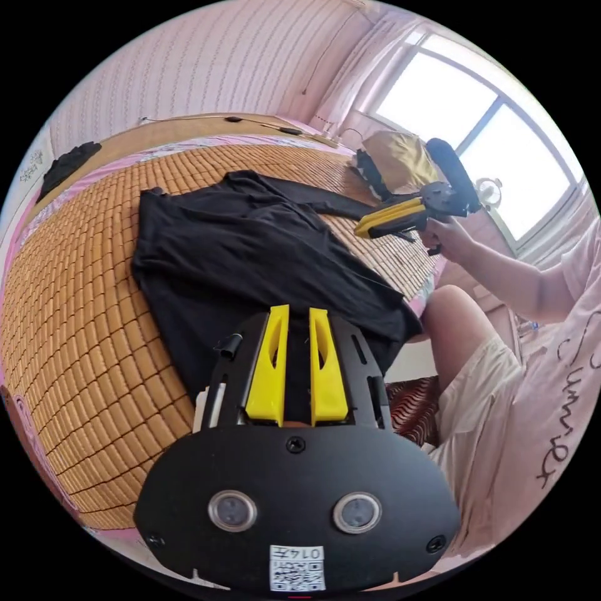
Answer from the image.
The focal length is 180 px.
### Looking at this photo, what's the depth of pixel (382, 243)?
That's 53.5 cm.

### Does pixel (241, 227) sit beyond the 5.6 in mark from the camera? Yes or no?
yes

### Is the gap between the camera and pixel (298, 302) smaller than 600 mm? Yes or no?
yes

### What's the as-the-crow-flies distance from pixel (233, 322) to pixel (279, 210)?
roughly 30.3 cm

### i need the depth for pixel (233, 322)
26.1 cm from the camera.

